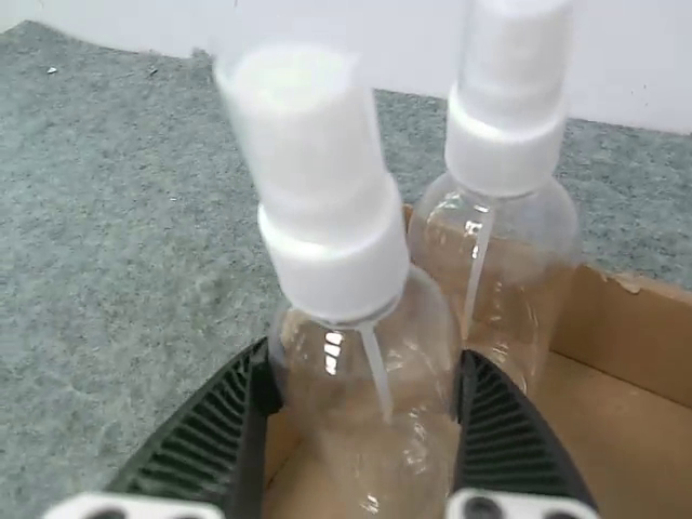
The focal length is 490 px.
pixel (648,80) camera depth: 26.4 centimetres
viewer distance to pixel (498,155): 9.3 centimetres
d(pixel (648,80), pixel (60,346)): 32.6 centimetres
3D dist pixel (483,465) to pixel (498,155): 5.6 centimetres
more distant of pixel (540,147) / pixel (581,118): Pixel (581,118)
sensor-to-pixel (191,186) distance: 29.0 centimetres
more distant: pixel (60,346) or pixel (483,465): Pixel (60,346)
